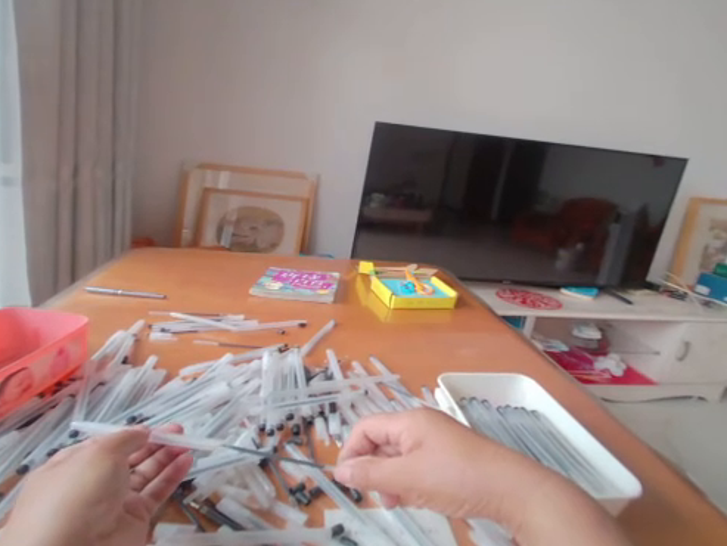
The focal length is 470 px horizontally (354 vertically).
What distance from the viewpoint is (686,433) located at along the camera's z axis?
2.04 metres

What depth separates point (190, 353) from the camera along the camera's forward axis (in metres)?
0.69

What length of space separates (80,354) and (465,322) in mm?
621

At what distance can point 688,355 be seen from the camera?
212.4 cm

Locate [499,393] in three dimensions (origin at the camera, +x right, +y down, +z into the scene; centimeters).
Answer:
(16.0, 18.1, 58.5)

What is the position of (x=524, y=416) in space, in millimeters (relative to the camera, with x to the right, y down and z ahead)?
(174, 201, 547)

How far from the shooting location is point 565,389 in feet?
2.23

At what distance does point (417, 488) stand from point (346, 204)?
150.3cm

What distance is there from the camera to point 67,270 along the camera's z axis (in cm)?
122.9

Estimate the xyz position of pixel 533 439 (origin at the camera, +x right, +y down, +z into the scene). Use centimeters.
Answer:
(17.0, 21.4, 50.9)

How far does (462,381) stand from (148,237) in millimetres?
1611

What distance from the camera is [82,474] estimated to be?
0.30 m

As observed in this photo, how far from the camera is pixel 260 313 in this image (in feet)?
2.84

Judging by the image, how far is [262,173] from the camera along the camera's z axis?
1762mm

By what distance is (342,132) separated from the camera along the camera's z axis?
157.3 cm
